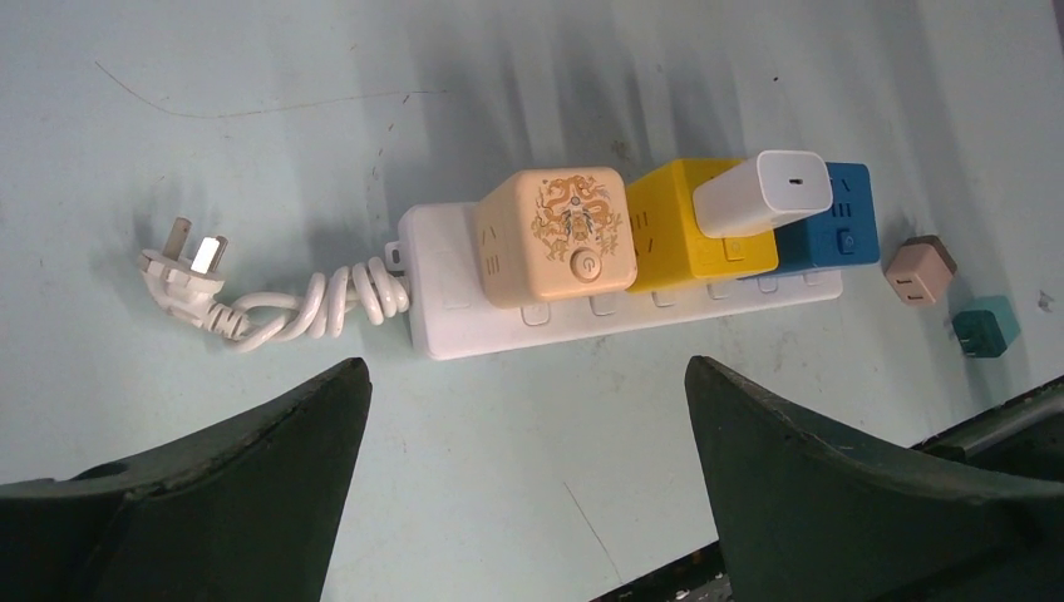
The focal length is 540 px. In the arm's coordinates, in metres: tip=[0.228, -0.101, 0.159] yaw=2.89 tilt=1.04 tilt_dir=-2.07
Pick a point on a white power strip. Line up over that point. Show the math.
White power strip: pixel (459, 326)
Where the gripper would land: (422, 364)
Gap right in the image ≈ 0.012 m
Gap up in the image ≈ 0.019 m
Image right, in the arm's axes = (cos(yaw), sin(yaw)) = (cos(2.89), sin(2.89)) = (-0.969, 0.249)
Image up, in the arm's axes = (-sin(yaw), cos(yaw)) = (-0.249, -0.969)
Move = gap right * image right + gap up * image up = 0.012 * (-0.969, 0.249) + 0.019 * (-0.249, -0.969) = (-0.016, -0.015) m
New position = tip + move = (0.228, -0.101) + (-0.016, -0.015) = (0.212, -0.116) m
Distance to move = sqrt((-0.016)^2 + (-0.015)^2) = 0.022 m
Lined up to begin with (within 0.02 m)? 0.022 >= 0.02, so no
